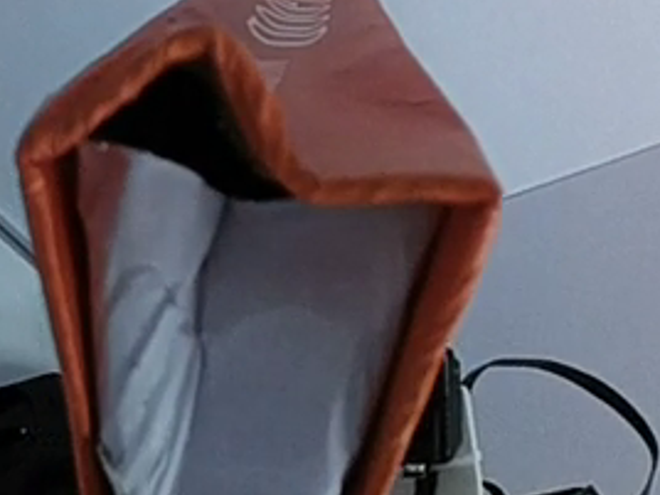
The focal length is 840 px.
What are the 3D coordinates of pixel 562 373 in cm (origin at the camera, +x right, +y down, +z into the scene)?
(25.8, 13.8, 90.0)

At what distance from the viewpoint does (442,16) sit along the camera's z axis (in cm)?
67.9

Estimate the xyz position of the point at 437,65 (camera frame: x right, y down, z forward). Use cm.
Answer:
(9.8, -16.2, 73.7)

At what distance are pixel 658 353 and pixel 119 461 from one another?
36.48 inches

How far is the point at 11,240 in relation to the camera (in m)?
0.707

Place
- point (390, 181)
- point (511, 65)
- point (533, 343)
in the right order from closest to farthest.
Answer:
1. point (390, 181)
2. point (511, 65)
3. point (533, 343)

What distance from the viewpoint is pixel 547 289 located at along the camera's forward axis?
95.0 centimetres

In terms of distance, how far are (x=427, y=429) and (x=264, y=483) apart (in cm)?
28.9

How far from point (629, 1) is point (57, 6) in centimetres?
51.1

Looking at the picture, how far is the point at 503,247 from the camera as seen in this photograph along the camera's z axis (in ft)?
3.221

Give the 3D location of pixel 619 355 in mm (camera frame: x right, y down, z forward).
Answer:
(326, 121, 902)

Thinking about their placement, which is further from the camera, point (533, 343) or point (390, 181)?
point (533, 343)

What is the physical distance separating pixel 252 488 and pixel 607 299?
0.929 m

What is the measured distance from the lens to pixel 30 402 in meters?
0.517

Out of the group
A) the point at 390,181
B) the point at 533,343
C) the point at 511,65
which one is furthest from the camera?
the point at 533,343

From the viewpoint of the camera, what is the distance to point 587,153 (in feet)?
3.176

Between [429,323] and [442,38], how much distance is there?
0.677 metres

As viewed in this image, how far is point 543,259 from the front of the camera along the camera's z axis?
0.966 meters

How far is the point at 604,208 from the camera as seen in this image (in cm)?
98.2

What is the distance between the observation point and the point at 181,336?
60mm
